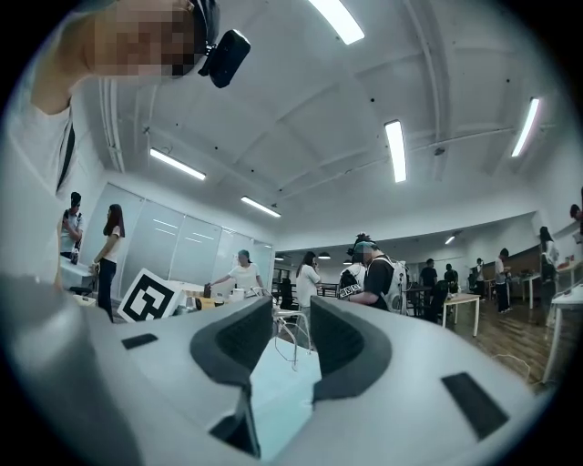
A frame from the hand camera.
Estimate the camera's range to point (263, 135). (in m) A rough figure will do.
2.5 m
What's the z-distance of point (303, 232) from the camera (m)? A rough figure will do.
4.6 m
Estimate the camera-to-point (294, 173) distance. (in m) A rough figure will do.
3.4 m
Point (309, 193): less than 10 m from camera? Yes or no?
Yes
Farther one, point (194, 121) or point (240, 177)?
Point (240, 177)
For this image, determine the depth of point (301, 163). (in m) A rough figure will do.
3.1 m
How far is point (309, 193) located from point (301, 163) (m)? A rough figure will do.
1.1 m
